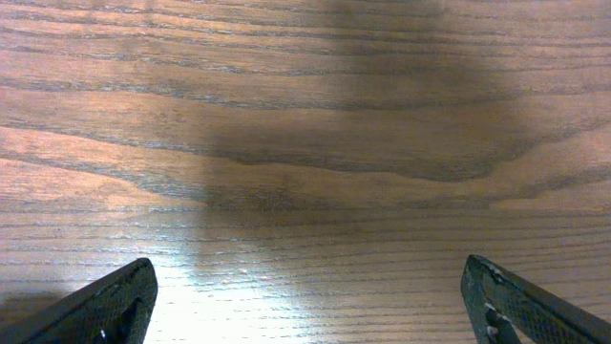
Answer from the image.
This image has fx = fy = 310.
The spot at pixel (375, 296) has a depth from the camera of 14.4 cm.
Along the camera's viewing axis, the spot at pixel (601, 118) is 16.3 cm out.
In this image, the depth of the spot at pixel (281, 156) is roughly 14.5 cm.
